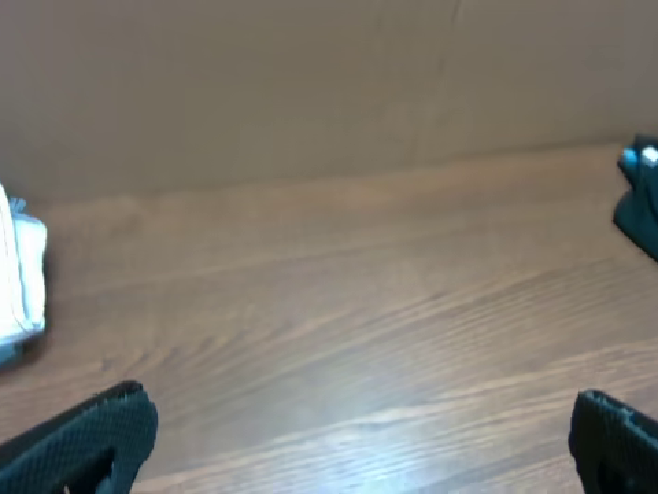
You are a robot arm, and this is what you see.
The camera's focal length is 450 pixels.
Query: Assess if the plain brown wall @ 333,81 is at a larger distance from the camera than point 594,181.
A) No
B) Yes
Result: A)
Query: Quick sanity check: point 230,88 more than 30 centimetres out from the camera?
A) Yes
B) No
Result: A)
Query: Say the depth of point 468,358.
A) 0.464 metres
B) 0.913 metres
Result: A)
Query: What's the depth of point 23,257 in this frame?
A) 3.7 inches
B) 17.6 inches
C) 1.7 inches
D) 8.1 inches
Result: B)
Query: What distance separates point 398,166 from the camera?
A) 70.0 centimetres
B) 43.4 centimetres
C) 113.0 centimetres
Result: A)
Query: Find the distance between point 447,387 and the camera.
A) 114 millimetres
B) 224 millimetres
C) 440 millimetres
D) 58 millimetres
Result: C)
